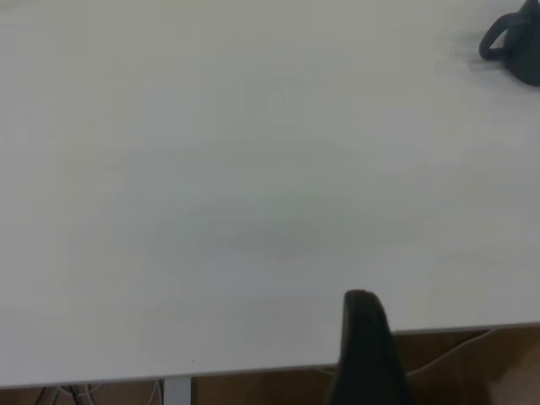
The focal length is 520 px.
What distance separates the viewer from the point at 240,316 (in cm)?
46.8

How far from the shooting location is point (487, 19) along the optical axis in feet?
2.027

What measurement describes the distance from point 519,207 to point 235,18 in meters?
0.383

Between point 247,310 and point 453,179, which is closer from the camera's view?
point 247,310

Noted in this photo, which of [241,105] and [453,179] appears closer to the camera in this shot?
[453,179]

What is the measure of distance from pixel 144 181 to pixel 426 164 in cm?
28.9

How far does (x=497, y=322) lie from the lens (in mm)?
463

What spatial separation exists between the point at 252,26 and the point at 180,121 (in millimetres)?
154

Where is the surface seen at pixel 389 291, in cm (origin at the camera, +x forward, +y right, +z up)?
(47.6, 10.4, -7.6)

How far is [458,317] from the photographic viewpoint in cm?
46.5

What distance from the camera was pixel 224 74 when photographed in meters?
0.586

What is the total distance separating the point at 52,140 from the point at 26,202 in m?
0.075

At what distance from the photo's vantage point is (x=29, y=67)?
59.3 cm

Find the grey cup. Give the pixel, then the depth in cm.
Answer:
[515, 49], 55.3 cm

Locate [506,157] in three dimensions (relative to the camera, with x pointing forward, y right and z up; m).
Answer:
(0.536, 0.237, 0.053)

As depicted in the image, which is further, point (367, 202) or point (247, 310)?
point (367, 202)

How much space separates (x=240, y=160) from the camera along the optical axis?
1.765 ft

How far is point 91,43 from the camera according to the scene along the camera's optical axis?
1.994 ft
